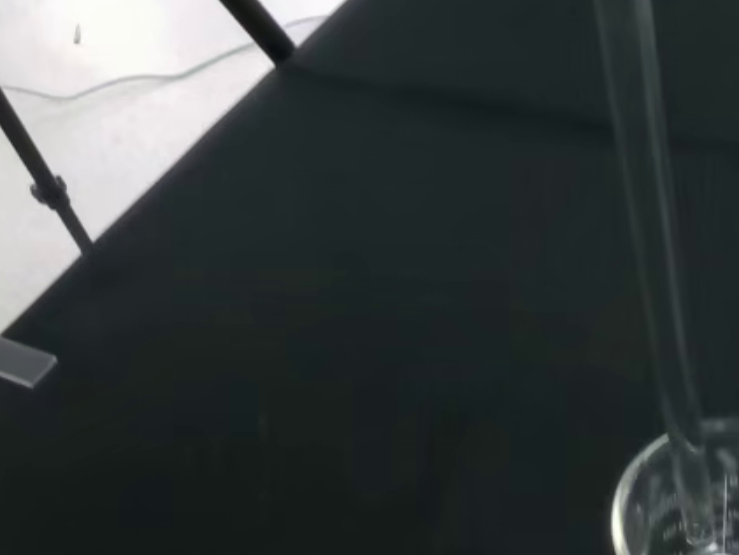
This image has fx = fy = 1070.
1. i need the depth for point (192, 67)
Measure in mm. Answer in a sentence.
In camera coordinates, point (192, 67) has a depth of 2101 millimetres.
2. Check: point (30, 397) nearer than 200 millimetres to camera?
No.
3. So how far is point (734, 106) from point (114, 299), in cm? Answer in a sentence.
The distance from point (734, 106) to point (114, 299) is 32.1 centimetres.
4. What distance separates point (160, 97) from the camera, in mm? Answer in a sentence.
The z-distance from the camera to point (160, 97) is 2053 millimetres.
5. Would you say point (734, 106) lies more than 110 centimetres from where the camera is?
No.
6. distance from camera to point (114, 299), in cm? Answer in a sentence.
Point (114, 299) has a depth from the camera of 52.2 centimetres.
